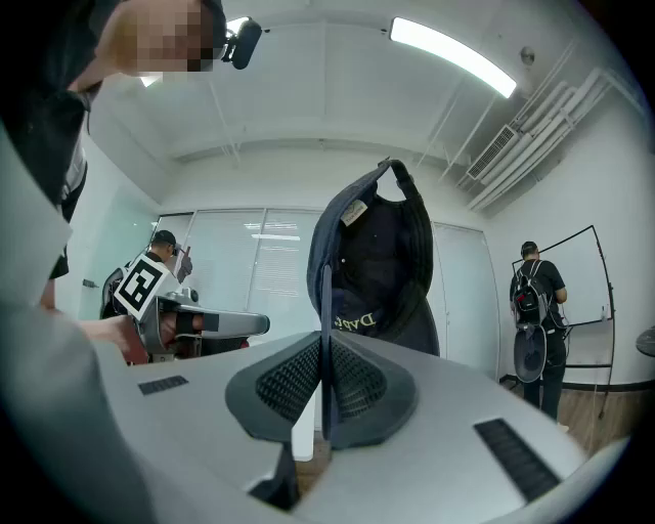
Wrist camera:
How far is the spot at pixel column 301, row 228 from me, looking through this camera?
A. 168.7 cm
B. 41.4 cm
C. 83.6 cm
A
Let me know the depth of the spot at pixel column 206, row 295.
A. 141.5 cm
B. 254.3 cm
A
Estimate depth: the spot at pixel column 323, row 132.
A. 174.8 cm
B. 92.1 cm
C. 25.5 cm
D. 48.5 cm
A
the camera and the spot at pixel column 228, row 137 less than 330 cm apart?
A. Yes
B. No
A
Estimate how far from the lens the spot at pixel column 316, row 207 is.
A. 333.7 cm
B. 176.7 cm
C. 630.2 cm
B
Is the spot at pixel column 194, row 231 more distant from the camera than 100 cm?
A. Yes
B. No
A
